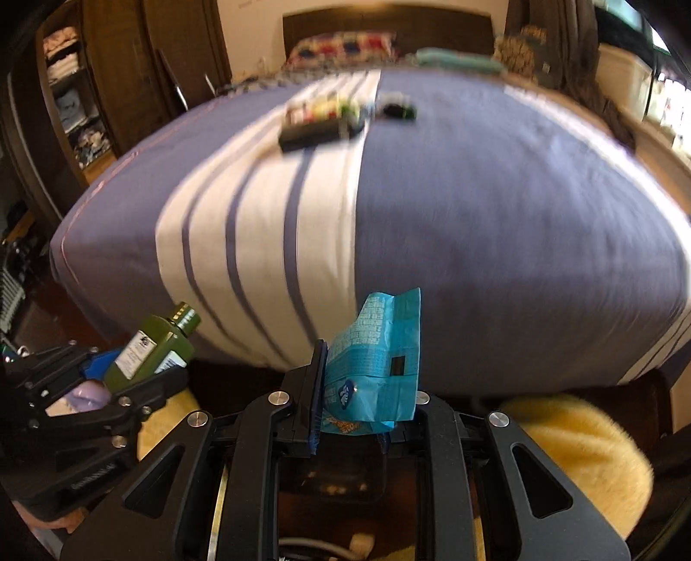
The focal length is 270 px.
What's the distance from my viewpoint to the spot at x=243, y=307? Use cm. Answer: 22.5 cm
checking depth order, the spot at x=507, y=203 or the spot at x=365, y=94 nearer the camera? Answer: the spot at x=507, y=203
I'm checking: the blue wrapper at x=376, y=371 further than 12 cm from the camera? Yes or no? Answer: no
